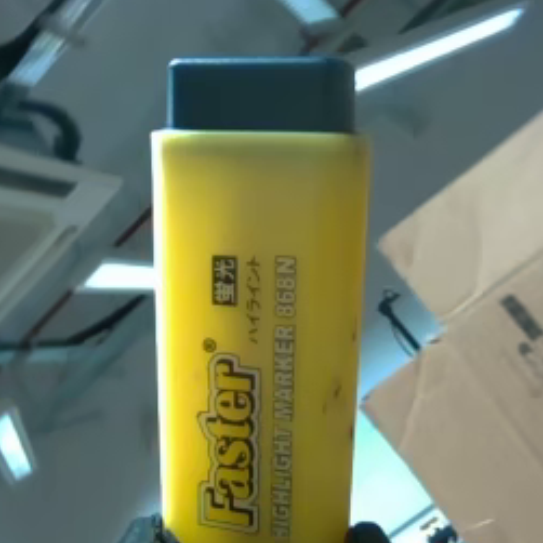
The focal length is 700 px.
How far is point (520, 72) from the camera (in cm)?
357.4
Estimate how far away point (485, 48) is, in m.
3.64
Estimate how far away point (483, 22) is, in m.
3.64
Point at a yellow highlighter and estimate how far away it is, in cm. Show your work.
Pixel: (262, 161)
Opposite edges: (159, 375), (355, 375)
Size in the image = 355 − 159 = 196 px
Real size ≈ 2.3 cm
Distance from the camera = focal length × real size / size in the image = 700 × 2.3 / 196 = 8.2 cm
